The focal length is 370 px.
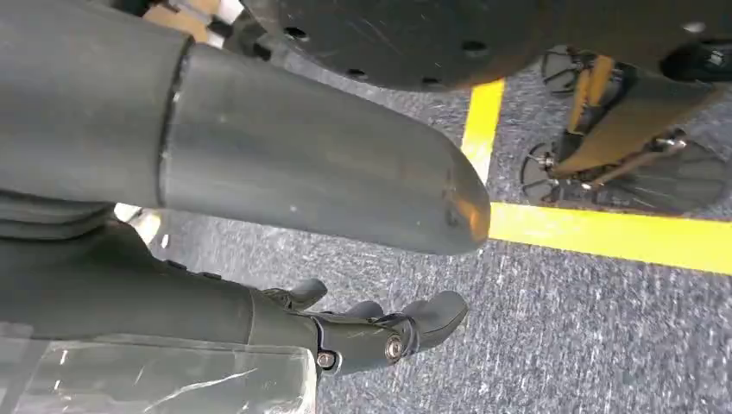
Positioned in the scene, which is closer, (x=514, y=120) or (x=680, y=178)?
(x=680, y=178)

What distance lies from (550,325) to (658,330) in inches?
5.22

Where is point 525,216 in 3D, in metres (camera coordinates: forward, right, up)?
(0.629, 0.268, -0.011)

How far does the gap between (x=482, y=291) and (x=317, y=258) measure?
44.7cm

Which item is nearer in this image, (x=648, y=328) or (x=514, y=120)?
(x=648, y=328)

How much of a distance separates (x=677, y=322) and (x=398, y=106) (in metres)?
0.640

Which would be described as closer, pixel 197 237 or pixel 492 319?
pixel 492 319

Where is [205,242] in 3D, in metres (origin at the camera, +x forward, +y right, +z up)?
(1.349, -0.584, -0.120)

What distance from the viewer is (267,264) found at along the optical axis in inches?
42.72

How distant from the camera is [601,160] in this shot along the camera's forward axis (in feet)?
1.291

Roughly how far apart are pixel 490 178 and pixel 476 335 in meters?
0.281

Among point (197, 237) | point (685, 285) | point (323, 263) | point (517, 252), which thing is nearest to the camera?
point (685, 285)

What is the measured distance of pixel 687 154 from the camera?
482 mm

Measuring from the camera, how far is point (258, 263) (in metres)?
1.112

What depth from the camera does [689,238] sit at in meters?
0.478

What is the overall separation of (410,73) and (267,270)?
3.273ft

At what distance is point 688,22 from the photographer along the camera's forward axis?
0.164m

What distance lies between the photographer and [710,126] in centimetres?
48.6

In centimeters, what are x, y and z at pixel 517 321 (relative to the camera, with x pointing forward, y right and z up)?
(59.9, 24.3, -18.0)

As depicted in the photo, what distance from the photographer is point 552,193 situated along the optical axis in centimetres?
59.3

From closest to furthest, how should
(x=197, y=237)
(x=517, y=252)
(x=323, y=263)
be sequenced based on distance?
1. (x=517, y=252)
2. (x=323, y=263)
3. (x=197, y=237)

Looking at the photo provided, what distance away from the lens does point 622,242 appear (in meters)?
0.526

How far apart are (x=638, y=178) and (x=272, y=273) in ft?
2.865
